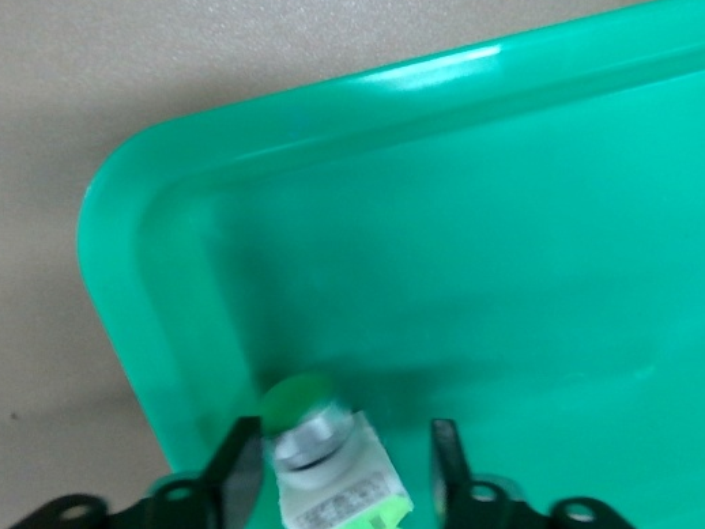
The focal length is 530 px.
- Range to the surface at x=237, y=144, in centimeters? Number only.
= 13.0
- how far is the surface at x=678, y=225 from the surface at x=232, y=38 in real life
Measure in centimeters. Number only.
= 15.9
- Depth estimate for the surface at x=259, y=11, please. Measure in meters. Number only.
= 0.147
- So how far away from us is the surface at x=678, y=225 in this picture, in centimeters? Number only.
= 17.8
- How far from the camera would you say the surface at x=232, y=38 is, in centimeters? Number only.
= 14.9
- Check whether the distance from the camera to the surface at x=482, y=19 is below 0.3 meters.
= Yes.
